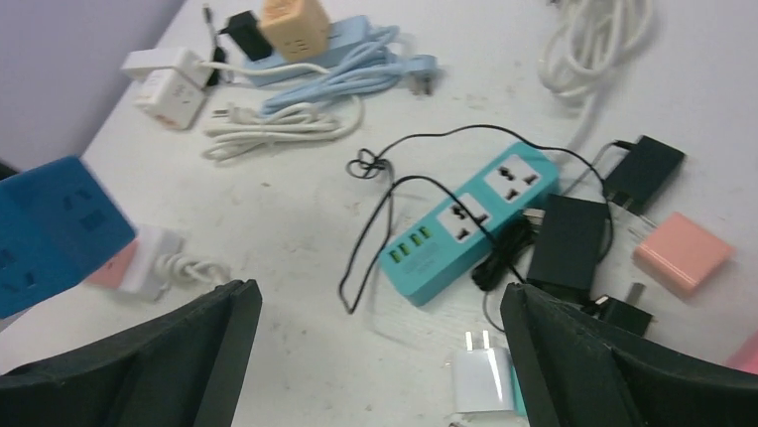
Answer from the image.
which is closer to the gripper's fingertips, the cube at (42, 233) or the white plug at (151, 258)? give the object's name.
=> the cube
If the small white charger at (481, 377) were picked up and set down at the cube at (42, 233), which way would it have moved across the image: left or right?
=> left
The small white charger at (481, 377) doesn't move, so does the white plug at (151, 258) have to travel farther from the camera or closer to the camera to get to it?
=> closer
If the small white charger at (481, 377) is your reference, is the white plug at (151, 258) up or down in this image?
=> up
